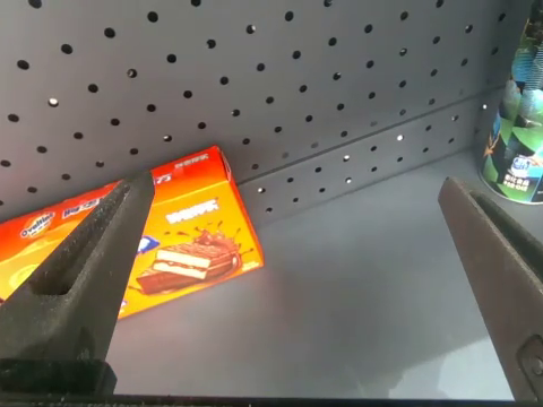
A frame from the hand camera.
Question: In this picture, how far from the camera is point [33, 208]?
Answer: Roughly 0.260 meters

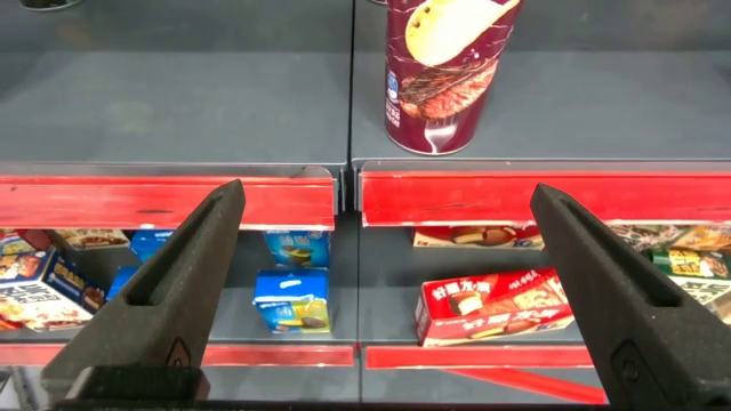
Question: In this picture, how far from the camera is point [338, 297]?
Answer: Roughly 0.659 meters

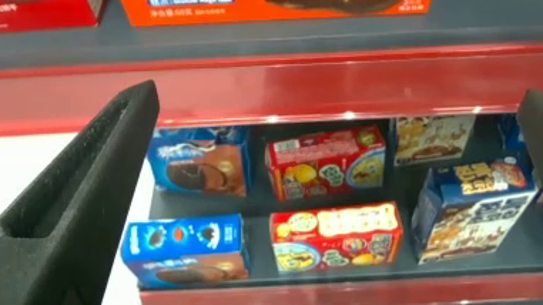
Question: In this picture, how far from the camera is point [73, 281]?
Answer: Roughly 0.086 meters

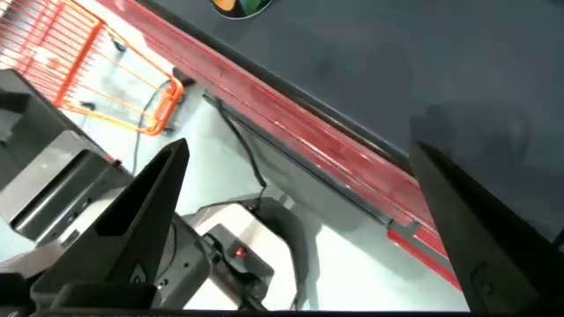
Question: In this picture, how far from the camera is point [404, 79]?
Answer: Roughly 0.225 meters

